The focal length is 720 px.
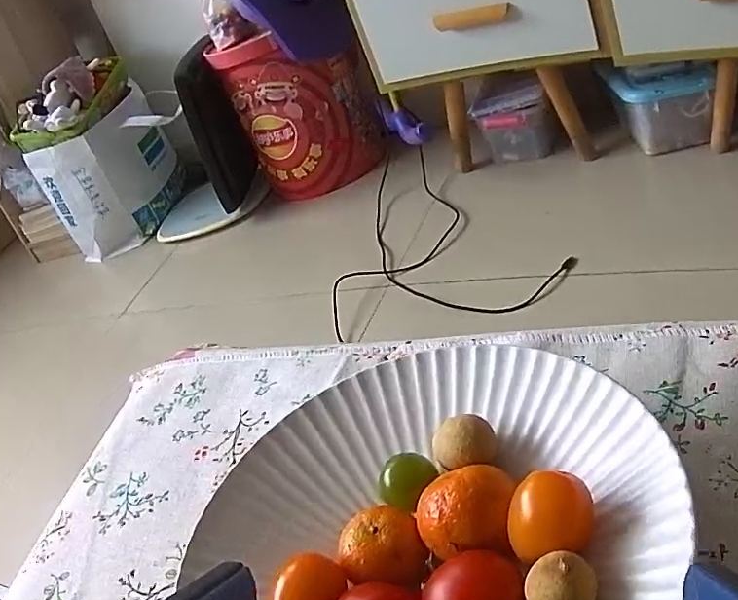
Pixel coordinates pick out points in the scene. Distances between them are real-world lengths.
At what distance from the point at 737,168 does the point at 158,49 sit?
1204mm

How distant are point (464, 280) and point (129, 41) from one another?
1.052 meters

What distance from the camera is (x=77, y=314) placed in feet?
4.532

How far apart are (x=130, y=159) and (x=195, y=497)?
121.7 cm

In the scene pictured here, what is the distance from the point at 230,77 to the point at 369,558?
112.5 cm

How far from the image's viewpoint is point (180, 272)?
1325 mm

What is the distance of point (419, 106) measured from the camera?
1193 mm

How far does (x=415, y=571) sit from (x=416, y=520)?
0.021 m

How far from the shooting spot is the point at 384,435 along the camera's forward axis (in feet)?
1.017

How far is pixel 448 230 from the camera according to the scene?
1.062 m

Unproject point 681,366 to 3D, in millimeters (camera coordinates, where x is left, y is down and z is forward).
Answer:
(-139, 28, 303)

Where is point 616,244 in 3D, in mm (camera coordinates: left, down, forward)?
(-324, -78, 921)

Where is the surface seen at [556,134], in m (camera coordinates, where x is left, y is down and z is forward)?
(-0.298, -0.275, 1.140)

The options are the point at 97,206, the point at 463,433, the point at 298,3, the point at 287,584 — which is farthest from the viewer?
the point at 97,206

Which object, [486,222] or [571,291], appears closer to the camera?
[571,291]

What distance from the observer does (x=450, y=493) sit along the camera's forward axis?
248 mm

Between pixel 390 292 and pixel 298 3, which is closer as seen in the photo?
pixel 390 292

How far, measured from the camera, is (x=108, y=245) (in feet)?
4.970

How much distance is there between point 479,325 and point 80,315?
865 mm

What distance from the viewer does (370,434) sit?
31.3 centimetres

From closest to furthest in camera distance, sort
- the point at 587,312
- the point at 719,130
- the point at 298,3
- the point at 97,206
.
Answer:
the point at 587,312 < the point at 719,130 < the point at 298,3 < the point at 97,206

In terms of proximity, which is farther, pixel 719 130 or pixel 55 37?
pixel 55 37

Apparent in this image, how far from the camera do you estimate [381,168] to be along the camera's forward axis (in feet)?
4.331
